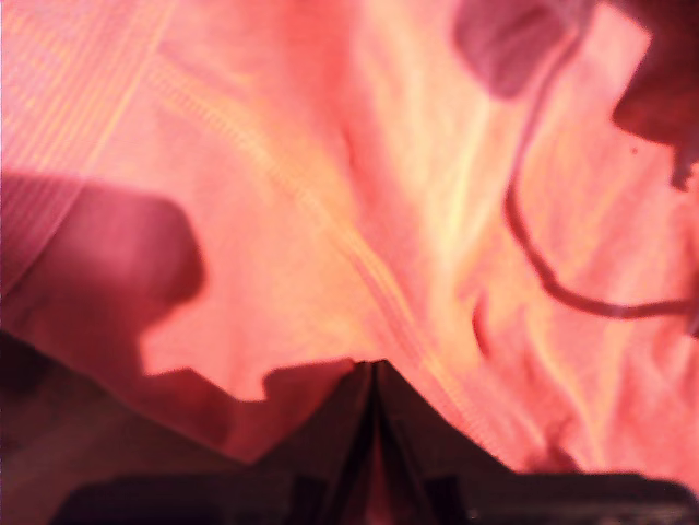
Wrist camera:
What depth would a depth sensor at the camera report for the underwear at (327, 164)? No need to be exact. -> 12 centimeters
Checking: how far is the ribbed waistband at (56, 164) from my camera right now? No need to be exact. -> 11 centimeters
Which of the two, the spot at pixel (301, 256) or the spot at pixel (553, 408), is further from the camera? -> the spot at pixel (553, 408)
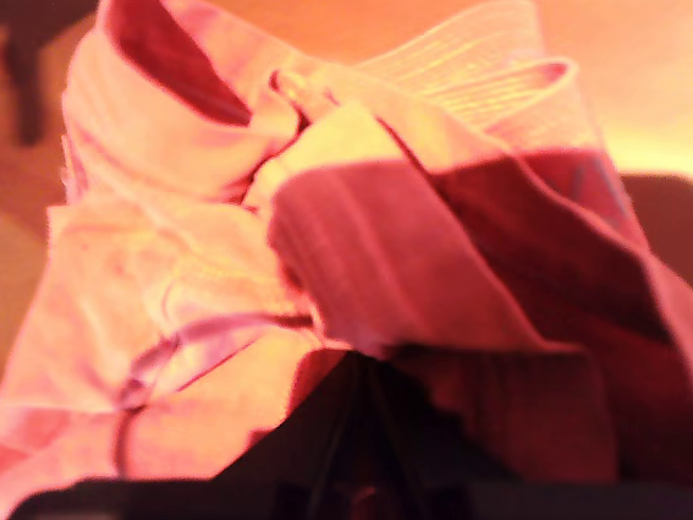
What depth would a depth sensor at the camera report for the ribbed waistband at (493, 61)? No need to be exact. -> 13 centimeters
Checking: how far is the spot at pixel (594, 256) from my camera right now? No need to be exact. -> 10 centimeters
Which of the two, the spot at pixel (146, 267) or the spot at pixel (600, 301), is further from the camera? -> the spot at pixel (146, 267)
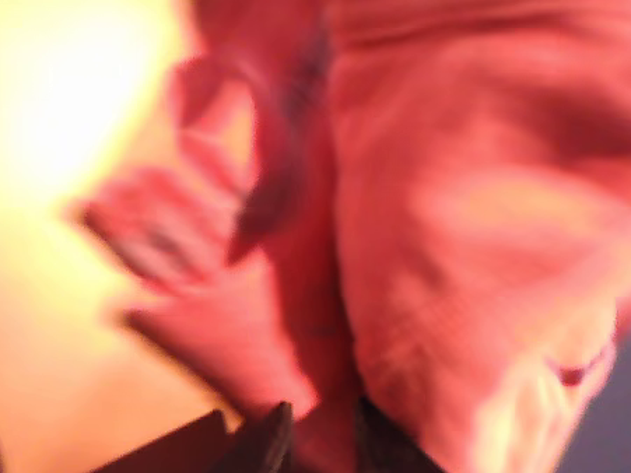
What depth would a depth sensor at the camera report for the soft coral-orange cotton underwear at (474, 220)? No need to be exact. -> 13 centimeters
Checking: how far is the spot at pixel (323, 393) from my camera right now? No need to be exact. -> 15 centimeters
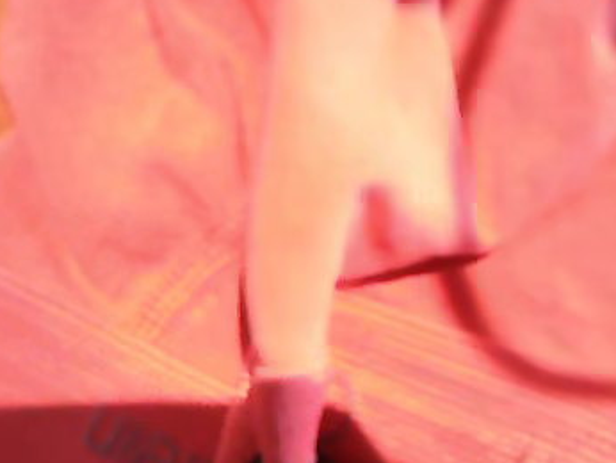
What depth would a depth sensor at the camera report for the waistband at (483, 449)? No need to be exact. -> 13 centimeters
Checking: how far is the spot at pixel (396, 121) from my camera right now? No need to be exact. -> 14 centimeters
